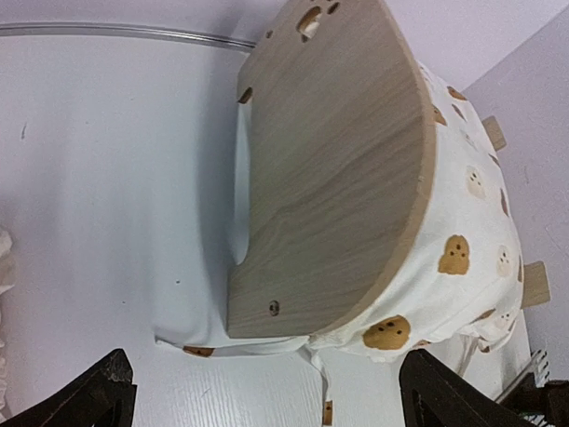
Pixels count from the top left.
Q1. As seen in the photo, which lies farther from the camera: the headboard at x=345, y=169 or pixel x=426, y=326?
A1. pixel x=426, y=326

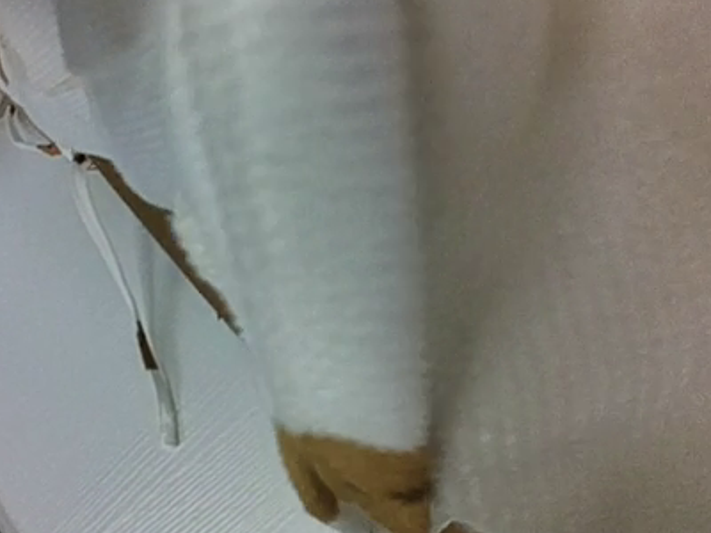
Q2. As seen in the photo, which lies farther from the camera: pixel x=6, y=153 or pixel x=98, y=308?
A2. pixel x=6, y=153

